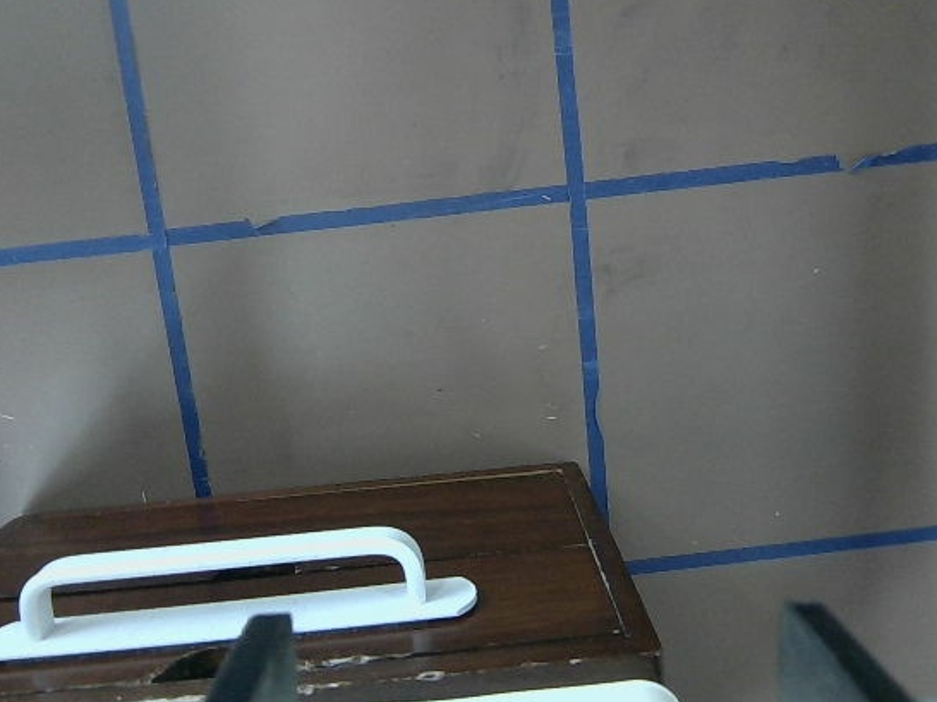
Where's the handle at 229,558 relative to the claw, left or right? Left.
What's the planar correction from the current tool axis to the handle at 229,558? Left by 0.112m, down by 0.049m.
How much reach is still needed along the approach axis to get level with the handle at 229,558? 0.161m.
